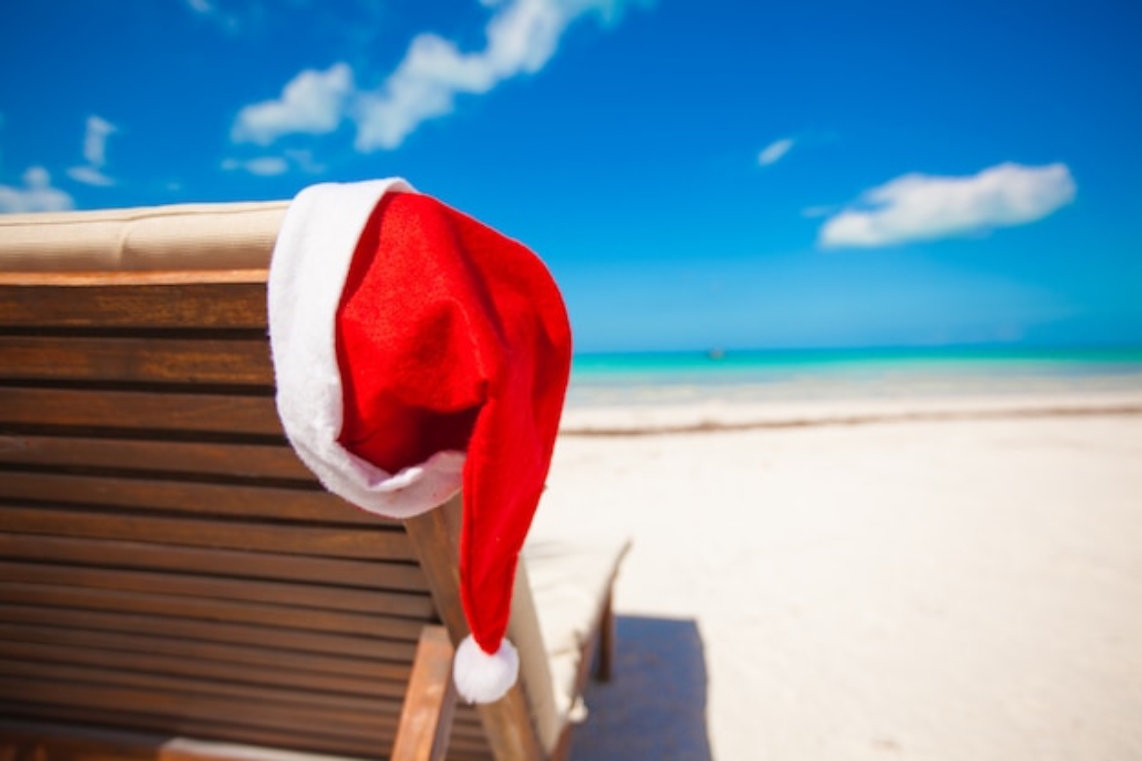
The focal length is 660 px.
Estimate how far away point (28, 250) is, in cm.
43.1
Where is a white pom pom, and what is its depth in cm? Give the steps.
Position in the image: (484, 670)
Edges: (453, 676), (519, 667)
Apparent span = sqrt((519 - 453)^2 + (676 - 667)^2) = 67 px
True span: about 5.2 cm
Depth = focal length * true span / apparent span = 660 * 5.2 / 67 = 51.2 cm
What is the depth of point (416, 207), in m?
0.429
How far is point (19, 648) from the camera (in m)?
0.686
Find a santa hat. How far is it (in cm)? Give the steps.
Position in the image: (422, 380)
Edges: (356, 183), (513, 683)
Apparent span = sqrt((513 - 356)^2 + (683 - 183)^2) = 524 px
True span: about 33.2 cm
Depth = focal length * true span / apparent span = 660 * 33.2 / 524 = 41.8 cm
